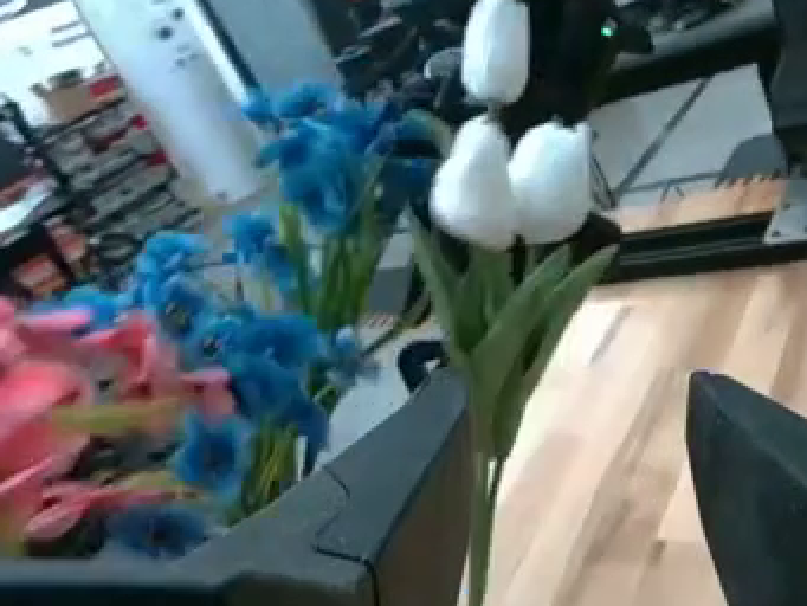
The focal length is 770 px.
Find the offset of the blue blossom at (214,455) from the fingertip point, expressed in the gripper frame. Answer in a sentence.
I can touch the blue blossom at (214,455) with my fingertips by moving 10.7 cm left, 8.5 cm down and 11.5 cm forward.
What's the fingertip-to-target distance if the target is the white flower at (550,159)? Answer in a sentence.
The distance separating the white flower at (550,159) from the fingertips is 20.0 cm.
